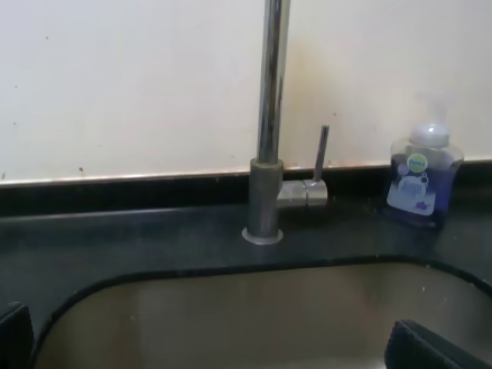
Find which of the soap bottle at (424, 176) and the tap at (272, 121) is closer to the robot's fingertips.
the tap
